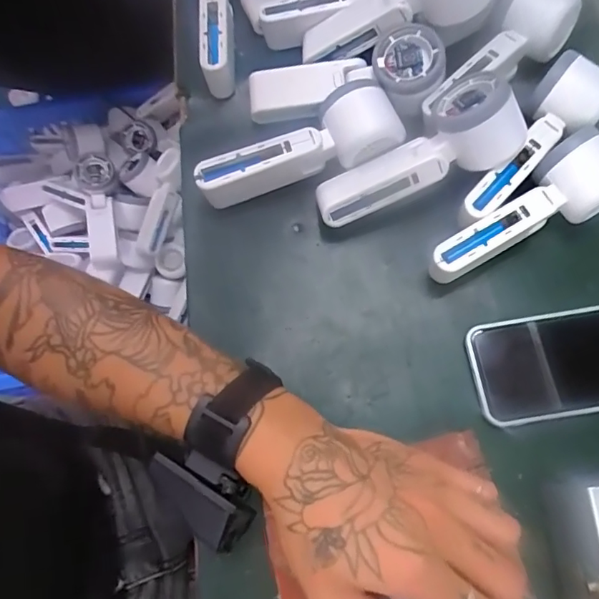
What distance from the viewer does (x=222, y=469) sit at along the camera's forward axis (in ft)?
1.039

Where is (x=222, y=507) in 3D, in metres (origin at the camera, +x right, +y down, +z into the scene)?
(-0.043, 0.119, 0.305)

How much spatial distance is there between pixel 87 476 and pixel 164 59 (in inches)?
22.40

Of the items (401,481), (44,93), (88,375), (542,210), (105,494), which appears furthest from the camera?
(44,93)

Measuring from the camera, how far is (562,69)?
37.4 centimetres

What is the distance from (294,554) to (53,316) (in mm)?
202

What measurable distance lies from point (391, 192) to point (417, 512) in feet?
0.730

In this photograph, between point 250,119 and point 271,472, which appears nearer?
point 271,472

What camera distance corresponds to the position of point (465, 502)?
0.286 meters

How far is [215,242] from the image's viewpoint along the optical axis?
0.419 m

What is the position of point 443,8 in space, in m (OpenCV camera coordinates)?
(0.115, -0.231, 0.389)

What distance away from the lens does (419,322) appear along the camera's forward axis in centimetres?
39.3

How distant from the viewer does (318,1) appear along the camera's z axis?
1.386 ft

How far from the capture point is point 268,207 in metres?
0.424

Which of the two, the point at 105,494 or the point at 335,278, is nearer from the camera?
the point at 335,278

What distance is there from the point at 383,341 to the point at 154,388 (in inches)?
6.69

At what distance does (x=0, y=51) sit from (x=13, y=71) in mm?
31

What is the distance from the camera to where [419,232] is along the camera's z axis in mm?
408

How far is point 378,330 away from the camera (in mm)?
394

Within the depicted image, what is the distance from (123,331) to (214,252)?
0.113 m

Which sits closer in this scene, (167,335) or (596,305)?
(167,335)

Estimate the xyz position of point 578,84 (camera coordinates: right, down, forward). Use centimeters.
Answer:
(21.5, -16.5, 37.4)

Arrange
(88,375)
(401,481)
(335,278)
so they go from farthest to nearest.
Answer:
(335,278) → (88,375) → (401,481)
